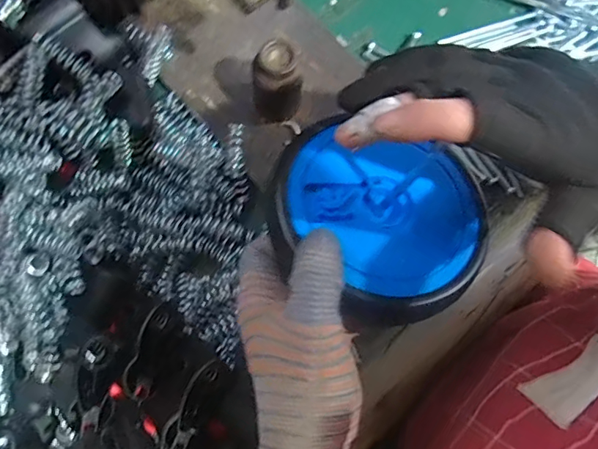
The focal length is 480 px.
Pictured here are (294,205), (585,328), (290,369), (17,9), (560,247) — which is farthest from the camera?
(17,9)

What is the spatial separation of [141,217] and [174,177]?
0.150 feet

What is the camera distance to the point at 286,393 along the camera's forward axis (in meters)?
0.232

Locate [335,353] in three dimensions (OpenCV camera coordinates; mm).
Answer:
(17, 61, 230)

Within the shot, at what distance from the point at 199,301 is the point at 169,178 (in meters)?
0.109

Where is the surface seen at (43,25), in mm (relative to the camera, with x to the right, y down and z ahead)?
(-192, -149, 364)

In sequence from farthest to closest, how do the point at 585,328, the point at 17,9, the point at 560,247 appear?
the point at 17,9 → the point at 585,328 → the point at 560,247

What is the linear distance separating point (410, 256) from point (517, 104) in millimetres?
100

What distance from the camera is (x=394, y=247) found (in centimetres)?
27.4

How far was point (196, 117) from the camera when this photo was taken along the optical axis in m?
0.412

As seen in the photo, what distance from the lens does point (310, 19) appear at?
43.5cm

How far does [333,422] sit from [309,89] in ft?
0.946

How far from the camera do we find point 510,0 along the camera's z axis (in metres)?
0.456

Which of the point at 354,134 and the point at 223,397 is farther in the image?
the point at 223,397

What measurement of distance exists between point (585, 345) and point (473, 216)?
10.3 cm

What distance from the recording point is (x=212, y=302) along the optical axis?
369 mm

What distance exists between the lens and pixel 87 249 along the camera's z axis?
0.357 meters

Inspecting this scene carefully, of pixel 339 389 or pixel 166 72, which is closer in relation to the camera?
pixel 339 389

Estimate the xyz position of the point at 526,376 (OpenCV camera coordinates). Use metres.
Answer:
(0.134, 0.089, 0.284)

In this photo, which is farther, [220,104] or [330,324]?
[220,104]

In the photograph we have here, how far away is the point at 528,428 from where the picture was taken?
252mm

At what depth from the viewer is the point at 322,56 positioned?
42.9cm

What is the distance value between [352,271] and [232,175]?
6.82 inches
